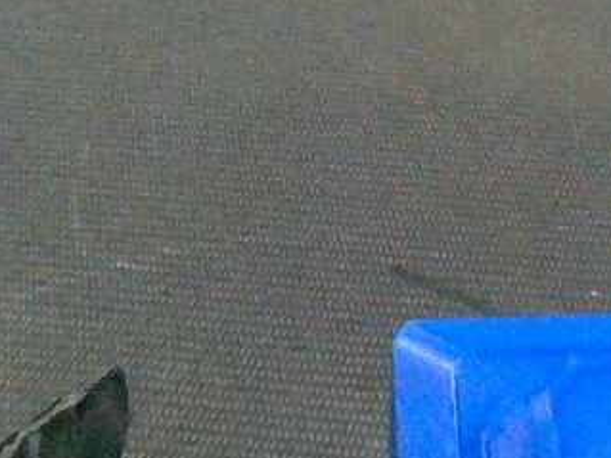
Operator: Please tell me the depth of the surface at (163, 370) as seen from the camera.
Robot: In camera coordinates, the surface at (163, 370) has a depth of 6.6 inches.
Operator: The surface at (598, 207) or the surface at (50, 37): which one is farther away from the camera?
Robot: Between the surface at (598, 207) and the surface at (50, 37), the greater distance from the camera belongs to the surface at (50, 37).
Operator: Find the real distance, not the image one, between the surface at (232, 171) and the surface at (598, 207).
Robot: In the real scene, the surface at (232, 171) and the surface at (598, 207) are separated by 3.5 inches, point to point.
Operator: So how far away from us is the surface at (232, 171) in this picture?
Robot: The distance from the camera to the surface at (232, 171) is 7.6 inches.
